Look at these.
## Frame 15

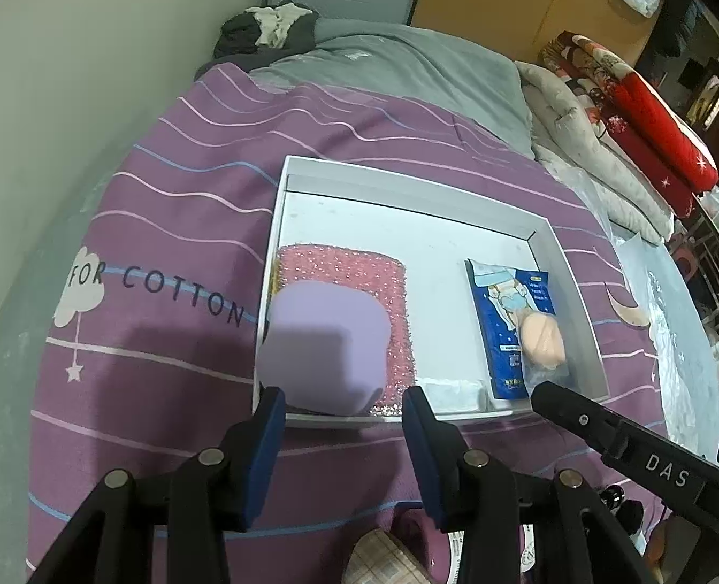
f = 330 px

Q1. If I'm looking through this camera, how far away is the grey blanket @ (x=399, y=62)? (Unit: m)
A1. Roughly 0.521 meters

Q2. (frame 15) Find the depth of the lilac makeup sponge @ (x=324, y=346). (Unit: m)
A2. Roughly 0.146 meters

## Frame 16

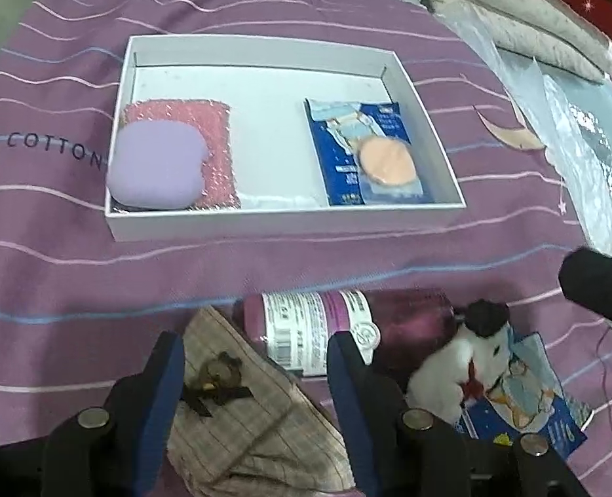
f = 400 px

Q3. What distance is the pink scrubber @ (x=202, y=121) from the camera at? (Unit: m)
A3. Roughly 0.277 meters

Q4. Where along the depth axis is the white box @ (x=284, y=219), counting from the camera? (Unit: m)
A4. Roughly 0.267 meters

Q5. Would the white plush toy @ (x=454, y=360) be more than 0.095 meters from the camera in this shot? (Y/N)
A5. Y

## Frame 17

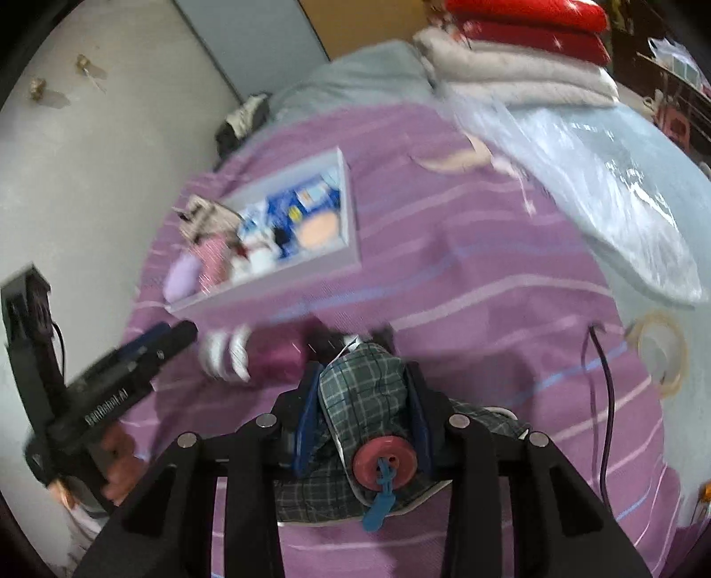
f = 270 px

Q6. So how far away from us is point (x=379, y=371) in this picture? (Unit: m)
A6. Roughly 0.114 meters

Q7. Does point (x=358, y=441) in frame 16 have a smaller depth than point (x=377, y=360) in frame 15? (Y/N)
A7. Y

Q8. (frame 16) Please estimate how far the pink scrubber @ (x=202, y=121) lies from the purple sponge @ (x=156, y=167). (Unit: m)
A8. Roughly 0.065 meters

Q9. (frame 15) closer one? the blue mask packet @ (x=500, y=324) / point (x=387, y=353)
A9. Point (x=387, y=353)

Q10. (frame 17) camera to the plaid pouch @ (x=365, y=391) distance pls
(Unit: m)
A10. Roughly 0.109 meters

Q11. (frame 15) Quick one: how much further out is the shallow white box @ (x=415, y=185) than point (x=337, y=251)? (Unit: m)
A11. Roughly 0.068 meters

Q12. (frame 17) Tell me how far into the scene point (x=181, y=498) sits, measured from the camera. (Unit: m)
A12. Roughly 0.042 meters

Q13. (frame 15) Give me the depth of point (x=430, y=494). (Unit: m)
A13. Roughly 0.073 meters

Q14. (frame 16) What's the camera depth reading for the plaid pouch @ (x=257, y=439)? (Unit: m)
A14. Roughly 0.175 meters

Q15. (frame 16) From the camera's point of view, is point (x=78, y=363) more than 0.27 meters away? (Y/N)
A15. N

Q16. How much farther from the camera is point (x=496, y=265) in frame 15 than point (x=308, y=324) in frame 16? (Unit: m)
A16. 0.063 meters

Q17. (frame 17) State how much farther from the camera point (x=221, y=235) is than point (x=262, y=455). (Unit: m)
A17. Roughly 0.274 meters

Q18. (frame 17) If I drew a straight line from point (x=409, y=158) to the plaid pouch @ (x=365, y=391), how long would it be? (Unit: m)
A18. Roughly 0.288 meters

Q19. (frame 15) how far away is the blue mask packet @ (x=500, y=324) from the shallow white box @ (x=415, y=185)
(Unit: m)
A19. Roughly 0.135 meters

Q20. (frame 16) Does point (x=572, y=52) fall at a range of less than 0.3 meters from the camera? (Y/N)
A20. N

